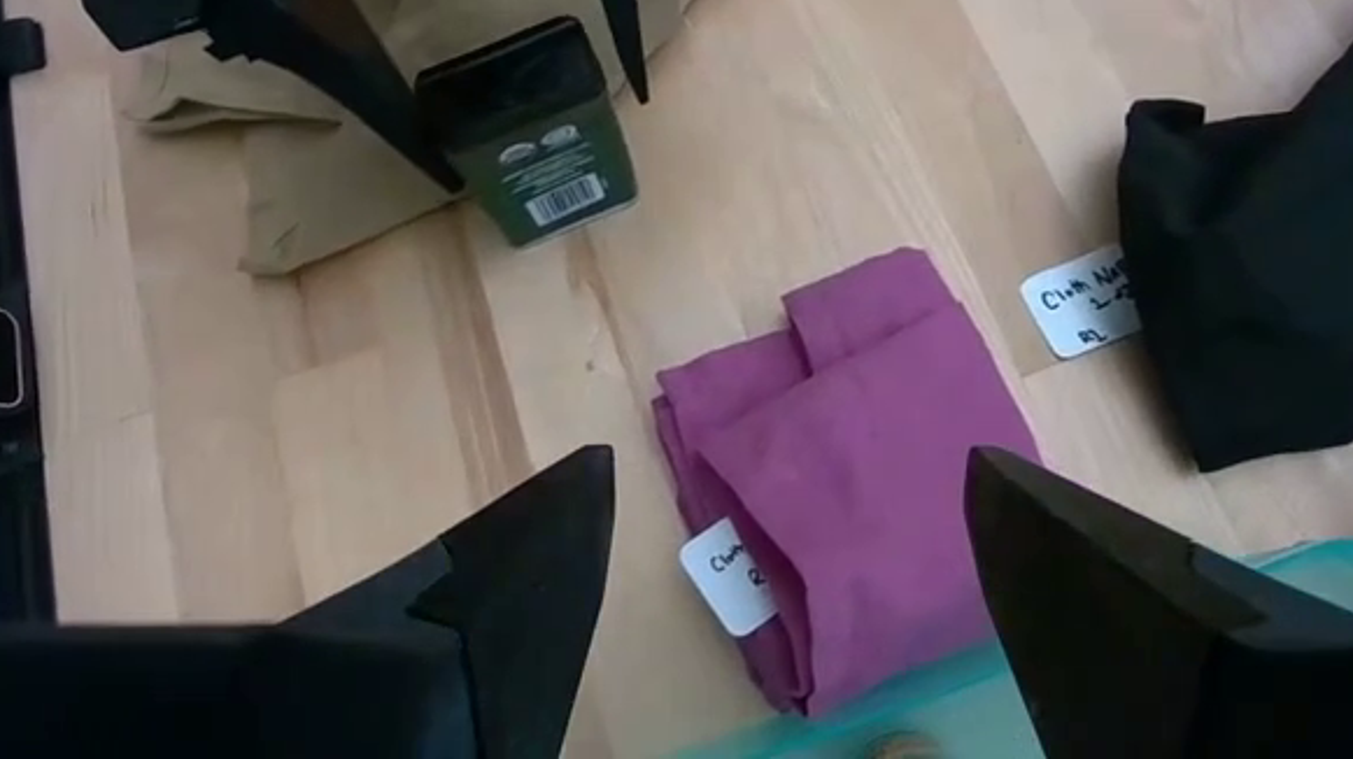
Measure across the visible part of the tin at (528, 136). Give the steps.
True span: about 5.6 cm
Endpoints: (455, 167), (612, 102)
Apparent span = sqrt((612 - 455)^2 + (167 - 102)^2) = 170 px
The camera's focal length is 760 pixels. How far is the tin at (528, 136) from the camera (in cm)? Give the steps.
Distance = focal length * true span / apparent span = 760 * 5.6 / 170 = 25.0 cm
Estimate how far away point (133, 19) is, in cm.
20.2
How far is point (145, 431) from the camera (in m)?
0.298
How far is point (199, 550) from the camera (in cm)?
28.4
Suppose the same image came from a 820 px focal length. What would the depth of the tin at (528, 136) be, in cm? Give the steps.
Distance = focal length * true span / apparent span = 820 * 5.6 / 170 = 27.0 cm
